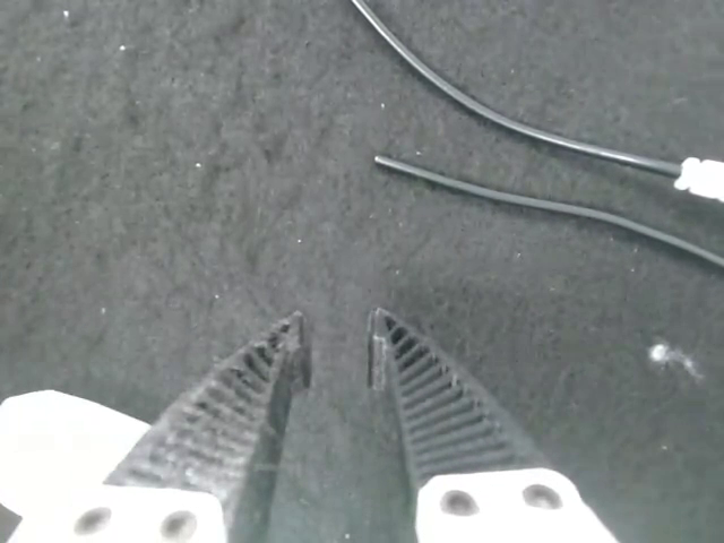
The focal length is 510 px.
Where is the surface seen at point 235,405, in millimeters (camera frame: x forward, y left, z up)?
(86, 20, -24)

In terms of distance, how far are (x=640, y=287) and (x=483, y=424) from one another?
7.8 centimetres

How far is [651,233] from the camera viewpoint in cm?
14.4

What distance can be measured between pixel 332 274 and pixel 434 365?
0.055 metres

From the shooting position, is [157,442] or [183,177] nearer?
[157,442]

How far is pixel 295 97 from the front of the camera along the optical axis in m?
0.158

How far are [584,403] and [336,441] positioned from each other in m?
0.071

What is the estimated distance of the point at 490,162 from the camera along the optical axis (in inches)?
5.93

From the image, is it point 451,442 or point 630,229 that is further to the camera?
point 630,229

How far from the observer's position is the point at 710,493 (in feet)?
0.456

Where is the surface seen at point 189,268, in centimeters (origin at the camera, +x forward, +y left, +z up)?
(15.9, 5.2, -0.1)

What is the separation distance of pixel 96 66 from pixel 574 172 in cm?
15.1

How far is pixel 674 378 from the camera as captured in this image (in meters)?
0.141

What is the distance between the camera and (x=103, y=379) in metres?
0.161

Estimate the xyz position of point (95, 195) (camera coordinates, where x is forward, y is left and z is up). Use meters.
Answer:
(0.163, 0.082, 0.022)

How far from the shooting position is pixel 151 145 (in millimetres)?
162

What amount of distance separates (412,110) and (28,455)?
15.2cm

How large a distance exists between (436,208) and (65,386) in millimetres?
128

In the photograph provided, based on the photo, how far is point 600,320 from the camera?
0.474 ft

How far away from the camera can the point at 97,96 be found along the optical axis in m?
0.164

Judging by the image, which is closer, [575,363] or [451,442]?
[451,442]
